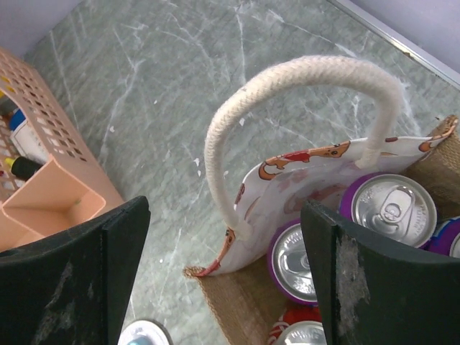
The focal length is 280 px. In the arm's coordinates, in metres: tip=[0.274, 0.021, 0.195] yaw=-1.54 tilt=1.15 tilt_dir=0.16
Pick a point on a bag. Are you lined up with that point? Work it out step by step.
Bag: pixel (245, 301)
Going straight down, the gripper lands at: (256, 214)
Gap right in the picture ≈ -0.017 m
Gap up in the picture ≈ -0.068 m
Picture right, in the arm's axes = (cos(yaw), sin(yaw)) = (cos(-1.54), sin(-1.54)) = (0.031, -1.000)
Picture up, in the arm's axes = (-sin(yaw), cos(yaw)) = (1.000, 0.031)
Move = gap right × picture right + gap up × picture up = -0.017 × (0.031, -1.000) + (-0.068) × (1.000, 0.031) = (-0.069, 0.015) m
New position = tip + move = (0.274, 0.021) + (-0.069, 0.015) = (0.205, 0.036) m
Distance to move = √((-0.069)² + 0.015²) = 0.071 m
Lined up (within 0.02 m)? 0.071 ≥ 0.02, so no
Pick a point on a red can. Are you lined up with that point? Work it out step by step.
Red can: pixel (296, 314)
Going straight down, the gripper lands at: (256, 214)
Gap right in the picture ≈ 0.026 m
Gap up in the picture ≈ -0.071 m
Picture right, in the arm's axes = (cos(yaw), sin(yaw)) = (cos(-1.54), sin(-1.54)) = (0.031, -1.000)
Picture up, in the arm's axes = (-sin(yaw), cos(yaw)) = (1.000, 0.031)
Move = gap right × picture right + gap up × picture up = 0.026 × (0.031, -1.000) + (-0.071) × (1.000, 0.031) = (-0.070, -0.028) m
New position = tip + move = (0.274, 0.021) + (-0.070, -0.028) = (0.204, -0.007) m
Distance to move = √((-0.070)² + (-0.028)²) = 0.075 m
Lined up (within 0.02 m)? 0.075 ≥ 0.02, so no
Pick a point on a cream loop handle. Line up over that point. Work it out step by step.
Cream loop handle: pixel (339, 71)
Going straight down, the gripper lands at: (256, 214)
Gap right in the picture ≈ 0.054 m
Gap up in the picture ≈ 0.034 m
Picture right, in the arm's axes = (cos(yaw), sin(yaw)) = (cos(-1.54), sin(-1.54)) = (0.031, -1.000)
Picture up, in the arm's axes = (-sin(yaw), cos(yaw)) = (1.000, 0.031)
Move = gap right × picture right + gap up × picture up = 0.054 × (0.031, -1.000) + 0.034 × (1.000, 0.031) = (0.036, -0.053) m
New position = tip + move = (0.274, 0.021) + (0.036, -0.053) = (0.310, -0.032) m
Distance to move = √(0.036² + (-0.053)²) = 0.064 m
Lined up already (within 0.02 m)? 0.064 ≥ 0.02, so no
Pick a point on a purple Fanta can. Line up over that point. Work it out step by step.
Purple Fanta can: pixel (444, 244)
Going straight down, the gripper lands at: (256, 214)
Gap right in the picture ≈ 0.126 m
Gap up in the picture ≈ -0.021 m
Picture right, in the arm's axes = (cos(yaw), sin(yaw)) = (cos(-1.54), sin(-1.54)) = (0.031, -1.000)
Picture up, in the arm's axes = (-sin(yaw), cos(yaw)) = (1.000, 0.031)
Move = gap right × picture right + gap up × picture up = 0.126 × (0.031, -1.000) + (-0.021) × (1.000, 0.031) = (-0.017, -0.127) m
New position = tip + move = (0.274, 0.021) + (-0.017, -0.127) = (0.257, -0.106) m
Distance to move = √((-0.017)² + (-0.127)²) = 0.128 m
Lined up already (within 0.02 m)? 0.128 ≥ 0.02, so no
